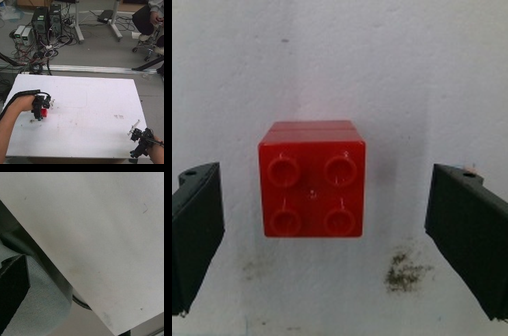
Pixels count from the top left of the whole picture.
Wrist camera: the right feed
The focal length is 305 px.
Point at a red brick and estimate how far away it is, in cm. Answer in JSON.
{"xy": [312, 179], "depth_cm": 9.0}
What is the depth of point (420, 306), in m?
0.150
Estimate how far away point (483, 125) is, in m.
0.123
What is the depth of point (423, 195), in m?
0.133
